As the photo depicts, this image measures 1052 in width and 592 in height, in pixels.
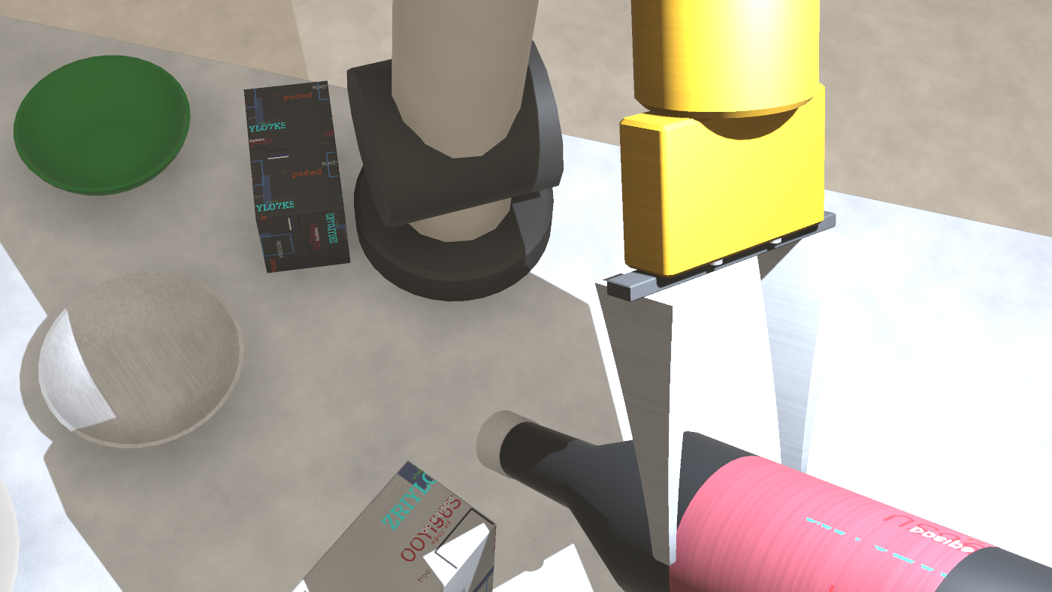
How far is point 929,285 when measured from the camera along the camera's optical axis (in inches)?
41.28

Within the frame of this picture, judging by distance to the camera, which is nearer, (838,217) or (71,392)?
(71,392)

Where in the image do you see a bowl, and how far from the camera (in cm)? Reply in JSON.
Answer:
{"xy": [102, 125], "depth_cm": 109.0}

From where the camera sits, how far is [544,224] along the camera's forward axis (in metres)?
1.02

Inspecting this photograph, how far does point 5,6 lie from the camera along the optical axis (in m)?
2.22

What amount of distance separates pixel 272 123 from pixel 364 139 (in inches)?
3.54

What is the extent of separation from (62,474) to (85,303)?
119mm

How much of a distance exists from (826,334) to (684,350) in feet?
0.29

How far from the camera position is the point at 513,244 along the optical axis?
1.01 m

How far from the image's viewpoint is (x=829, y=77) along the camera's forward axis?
2.21 meters

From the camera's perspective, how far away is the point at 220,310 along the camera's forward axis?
98.7 centimetres

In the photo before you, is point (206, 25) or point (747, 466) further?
point (206, 25)

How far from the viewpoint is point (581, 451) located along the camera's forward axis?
65.2 centimetres

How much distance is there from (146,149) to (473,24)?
396mm

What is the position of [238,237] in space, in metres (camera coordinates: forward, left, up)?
(1.047, 0.209, 0.043)

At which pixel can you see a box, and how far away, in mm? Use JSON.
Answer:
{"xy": [296, 176], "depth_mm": 991}

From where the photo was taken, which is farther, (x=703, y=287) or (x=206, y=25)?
(x=206, y=25)

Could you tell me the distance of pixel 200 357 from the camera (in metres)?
0.99

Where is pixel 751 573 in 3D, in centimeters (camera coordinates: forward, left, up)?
(54.2, -8.5, -10.5)
